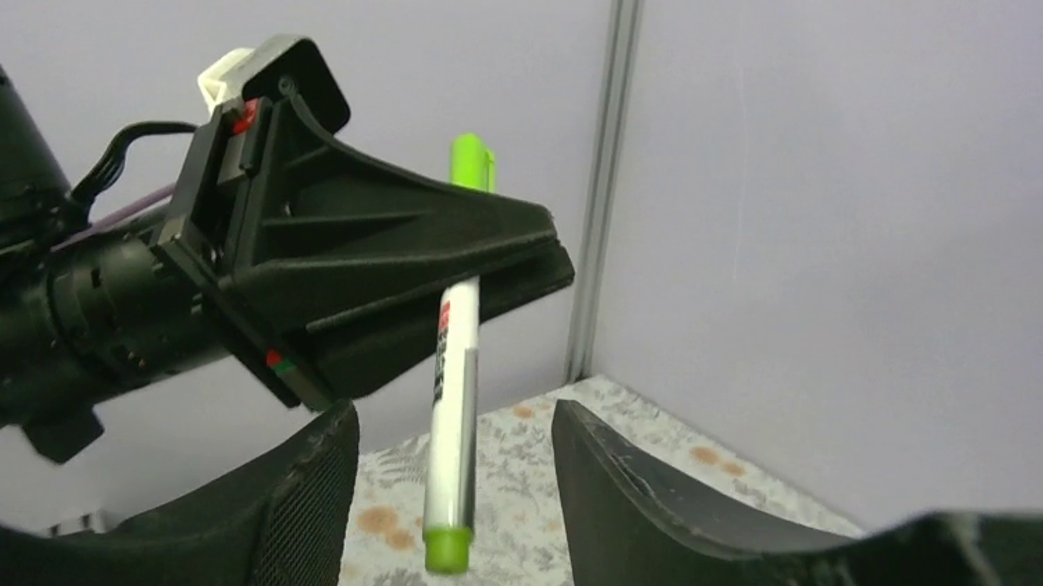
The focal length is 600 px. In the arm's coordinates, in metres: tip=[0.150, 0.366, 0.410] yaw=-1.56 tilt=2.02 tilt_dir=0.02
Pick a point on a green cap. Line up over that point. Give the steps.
Green cap: pixel (449, 540)
Where the gripper would land: (458, 413)
Error right in the picture ≈ 0.000 m
Error up in the picture ≈ -0.037 m
Picture right, in the arm's axes = (cos(yaw), sin(yaw)) = (cos(-1.56), sin(-1.56)) = (0.011, -1.000)
Picture up, in the arm's axes = (-sin(yaw), cos(yaw)) = (1.000, 0.011)
Move = error right × picture right + error up × picture up = 0.000 × (0.011, -1.000) + (-0.037) × (1.000, 0.011) = (-0.037, 0.000) m
Goal = tip + move = (0.150, 0.366) + (-0.037, 0.000) = (0.113, 0.366) m
Distance to move = √((-0.037)² + 0.000²) = 0.037 m
Already lined up (within 0.02 m)? 0.037 ≥ 0.02, so no
